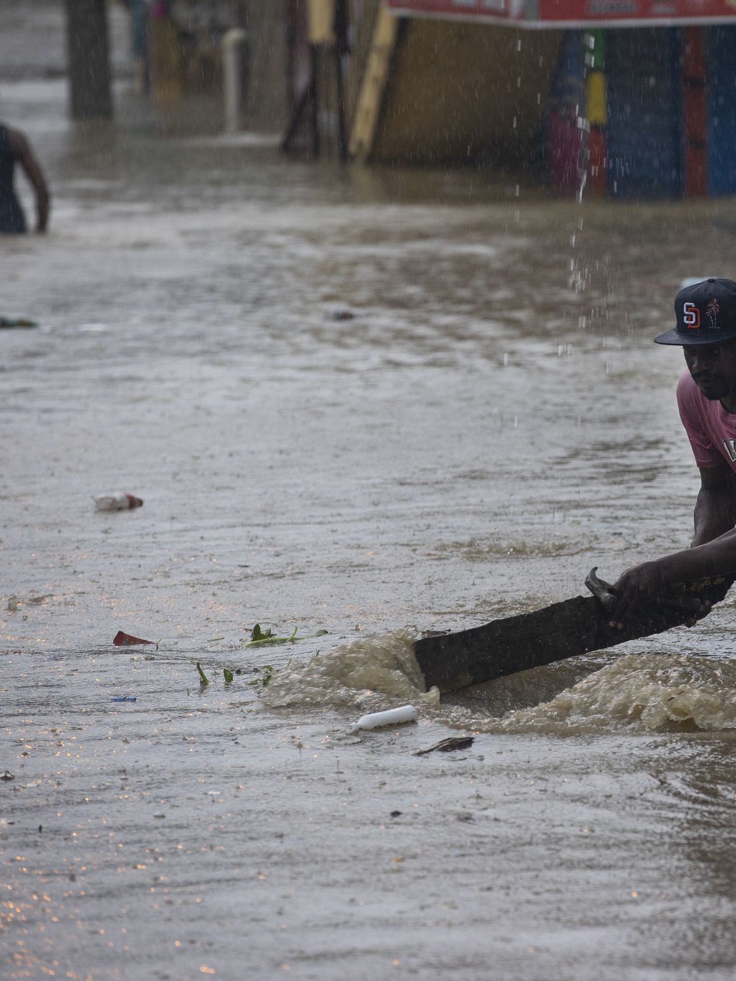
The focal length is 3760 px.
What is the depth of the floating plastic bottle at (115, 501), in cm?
1764.1
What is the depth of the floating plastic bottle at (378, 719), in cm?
1096.9
